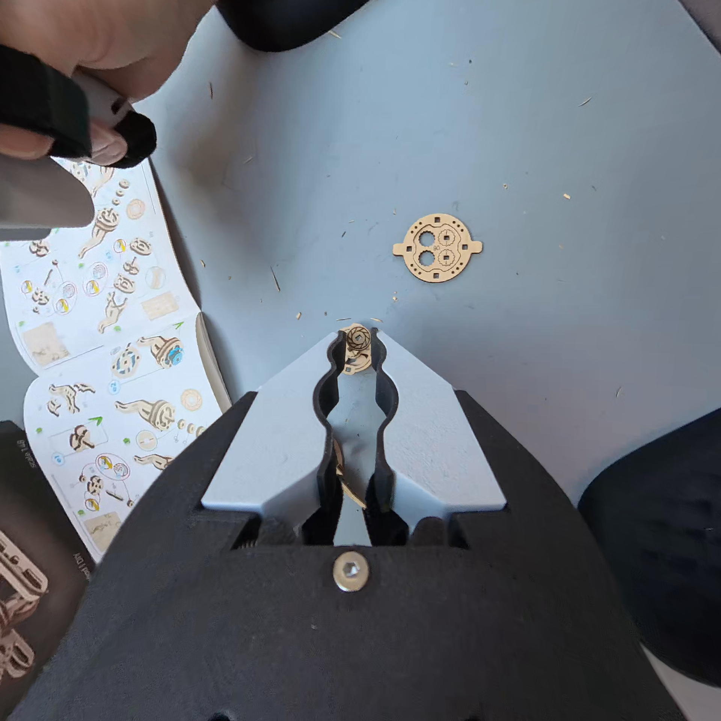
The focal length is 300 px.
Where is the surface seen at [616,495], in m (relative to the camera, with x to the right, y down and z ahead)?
(0.139, 0.073, 0.164)

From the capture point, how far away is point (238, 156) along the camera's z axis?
0.20 metres

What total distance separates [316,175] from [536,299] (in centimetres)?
15.9

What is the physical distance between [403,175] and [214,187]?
0.13m

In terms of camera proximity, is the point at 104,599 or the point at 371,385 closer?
the point at 104,599

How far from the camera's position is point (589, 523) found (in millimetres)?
170

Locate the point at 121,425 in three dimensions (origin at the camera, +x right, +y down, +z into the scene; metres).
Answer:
(-0.160, 0.043, 0.202)

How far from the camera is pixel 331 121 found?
0.19m

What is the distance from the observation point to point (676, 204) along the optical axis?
169 millimetres

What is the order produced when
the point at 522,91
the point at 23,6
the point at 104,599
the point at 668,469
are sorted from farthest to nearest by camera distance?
the point at 522,91 > the point at 668,469 > the point at 23,6 > the point at 104,599

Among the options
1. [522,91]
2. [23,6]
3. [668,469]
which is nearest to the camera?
[23,6]

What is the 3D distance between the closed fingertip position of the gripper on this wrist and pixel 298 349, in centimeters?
6.4

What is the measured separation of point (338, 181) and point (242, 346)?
0.412 feet

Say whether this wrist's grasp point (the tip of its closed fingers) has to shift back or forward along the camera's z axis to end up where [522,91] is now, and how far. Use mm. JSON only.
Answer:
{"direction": "forward", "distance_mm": 25}

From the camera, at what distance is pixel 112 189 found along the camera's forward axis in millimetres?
214

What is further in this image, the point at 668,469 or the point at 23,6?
the point at 668,469

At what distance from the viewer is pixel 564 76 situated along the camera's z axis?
0.573 feet

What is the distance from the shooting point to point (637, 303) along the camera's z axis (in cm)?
17.3

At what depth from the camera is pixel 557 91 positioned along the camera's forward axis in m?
0.17

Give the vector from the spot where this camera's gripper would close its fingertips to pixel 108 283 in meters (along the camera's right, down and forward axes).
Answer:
(-0.175, -0.040, 0.059)

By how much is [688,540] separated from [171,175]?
1.233 ft

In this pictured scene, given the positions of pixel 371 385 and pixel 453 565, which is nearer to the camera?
pixel 453 565

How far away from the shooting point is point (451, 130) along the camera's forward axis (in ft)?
0.60

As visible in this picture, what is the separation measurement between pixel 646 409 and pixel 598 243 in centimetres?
9.9

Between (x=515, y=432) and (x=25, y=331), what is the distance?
346 mm

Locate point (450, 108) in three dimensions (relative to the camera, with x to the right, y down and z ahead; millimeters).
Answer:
(55, -153, 184)

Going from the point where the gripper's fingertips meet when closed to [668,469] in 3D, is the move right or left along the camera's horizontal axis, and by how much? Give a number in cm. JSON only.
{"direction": "right", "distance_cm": 16.1}
